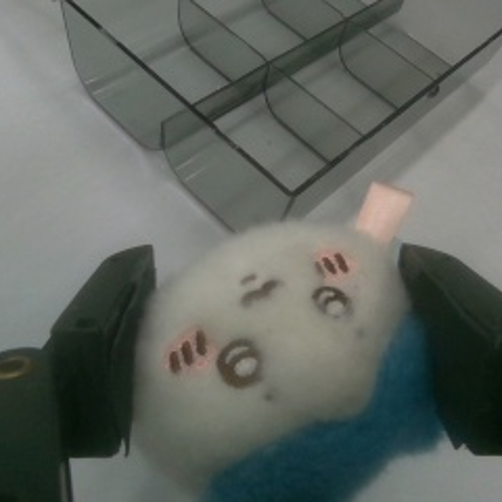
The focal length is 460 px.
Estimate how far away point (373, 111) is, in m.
0.231
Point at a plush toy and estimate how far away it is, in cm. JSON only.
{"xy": [283, 392], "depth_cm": 7.3}
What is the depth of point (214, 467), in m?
0.072
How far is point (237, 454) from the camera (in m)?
0.071
